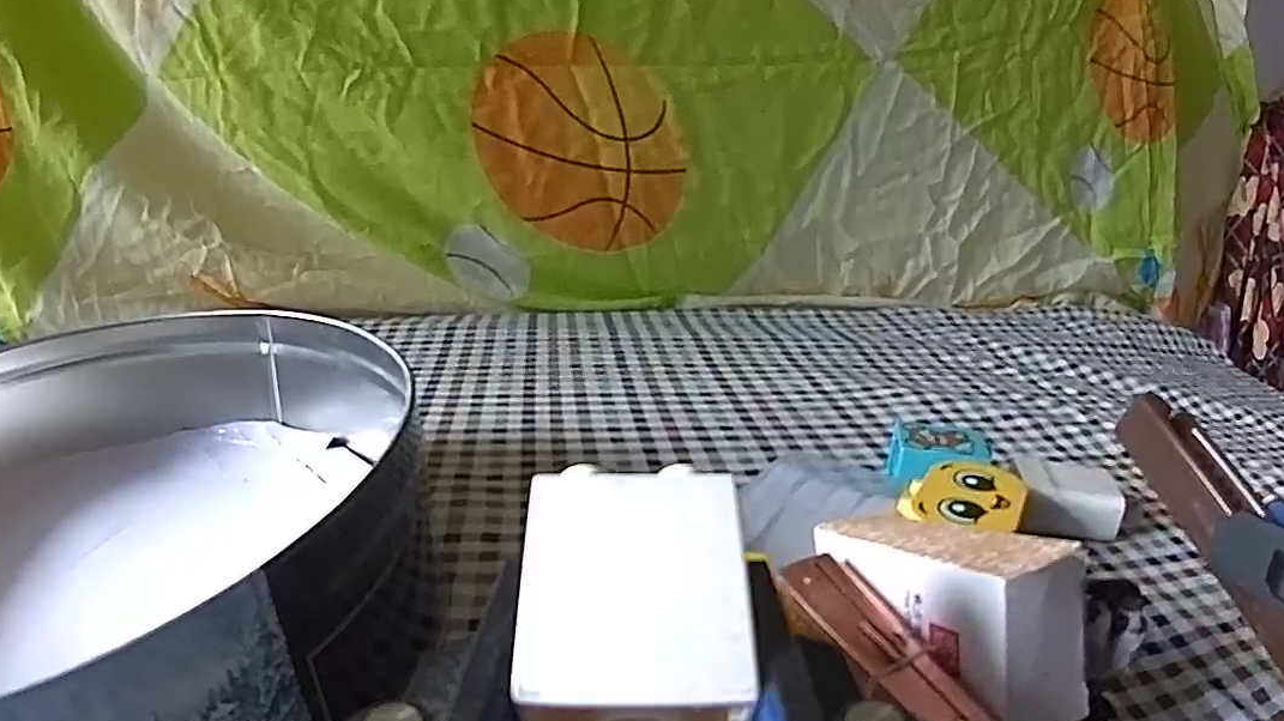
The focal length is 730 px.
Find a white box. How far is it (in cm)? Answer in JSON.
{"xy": [638, 674], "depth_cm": 8.7}
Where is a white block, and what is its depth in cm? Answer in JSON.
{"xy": [1071, 501], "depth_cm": 25.4}
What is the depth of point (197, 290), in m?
0.48
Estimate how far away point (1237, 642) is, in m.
0.18
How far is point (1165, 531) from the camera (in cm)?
26.0
